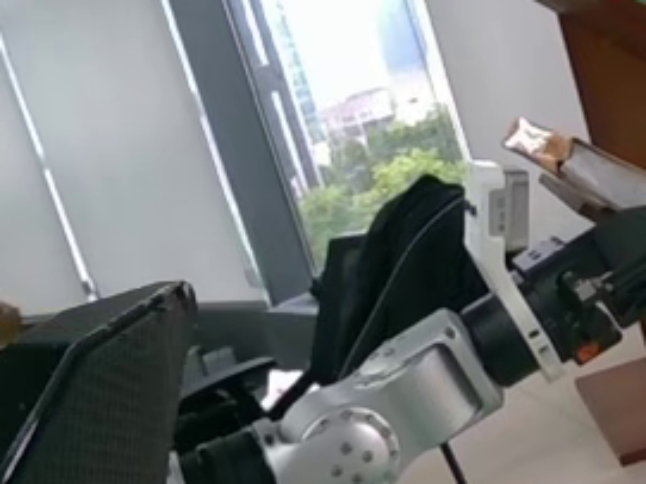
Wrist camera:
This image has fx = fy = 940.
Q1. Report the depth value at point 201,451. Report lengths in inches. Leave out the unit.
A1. 19.3

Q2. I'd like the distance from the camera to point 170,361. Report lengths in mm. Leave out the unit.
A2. 99

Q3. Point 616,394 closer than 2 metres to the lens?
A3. yes

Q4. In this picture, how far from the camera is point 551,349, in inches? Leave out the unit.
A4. 18.7

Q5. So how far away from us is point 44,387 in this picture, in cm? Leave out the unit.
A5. 7.5

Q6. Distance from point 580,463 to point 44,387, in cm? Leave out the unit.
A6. 60.8

